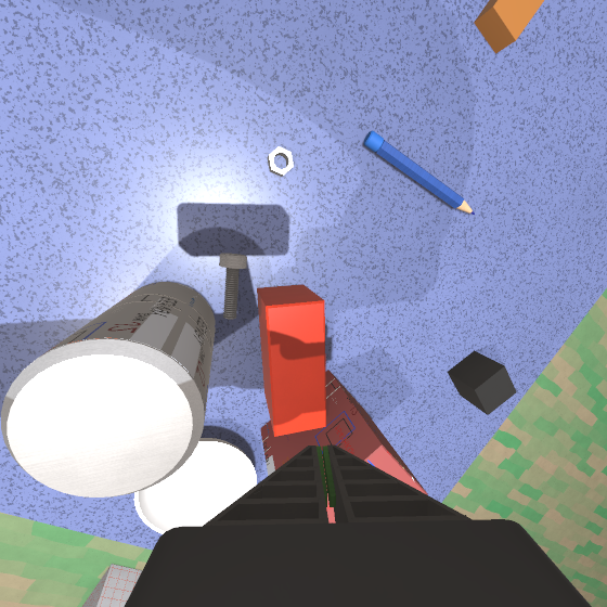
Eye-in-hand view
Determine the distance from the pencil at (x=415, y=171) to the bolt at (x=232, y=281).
16 cm.

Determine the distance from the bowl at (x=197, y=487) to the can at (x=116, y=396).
20 cm.

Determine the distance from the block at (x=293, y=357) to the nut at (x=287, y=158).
14 cm.

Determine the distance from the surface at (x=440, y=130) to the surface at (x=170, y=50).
20 cm.

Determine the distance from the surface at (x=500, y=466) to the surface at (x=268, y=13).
190 cm.

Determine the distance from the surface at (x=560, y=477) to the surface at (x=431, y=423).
199 cm.

